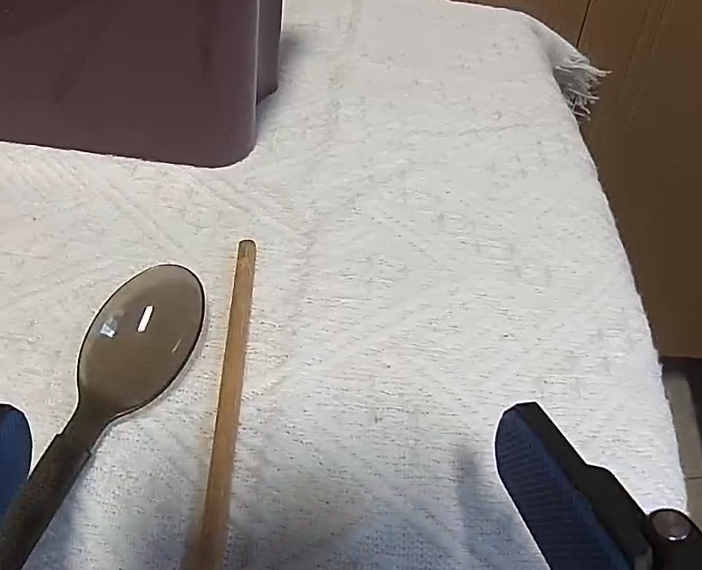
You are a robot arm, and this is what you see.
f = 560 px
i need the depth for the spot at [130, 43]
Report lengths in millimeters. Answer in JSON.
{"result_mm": 172}
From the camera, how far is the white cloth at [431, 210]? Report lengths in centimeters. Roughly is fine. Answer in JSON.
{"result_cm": 21}
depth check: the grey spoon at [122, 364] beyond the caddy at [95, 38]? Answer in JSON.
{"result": false}
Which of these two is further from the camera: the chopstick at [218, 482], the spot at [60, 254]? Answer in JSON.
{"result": "spot at [60, 254]"}
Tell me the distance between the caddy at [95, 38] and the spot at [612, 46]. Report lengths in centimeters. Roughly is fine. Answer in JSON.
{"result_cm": 38}
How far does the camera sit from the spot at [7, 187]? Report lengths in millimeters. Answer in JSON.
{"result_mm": 196}
